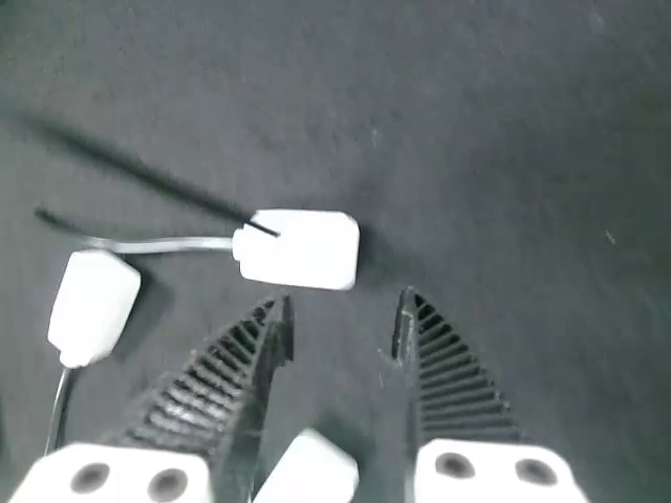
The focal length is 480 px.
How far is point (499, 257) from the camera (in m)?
0.193
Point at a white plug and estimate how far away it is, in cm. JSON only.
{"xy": [312, 254], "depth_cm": 19.5}
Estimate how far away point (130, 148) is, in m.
0.247
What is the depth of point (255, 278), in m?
0.211
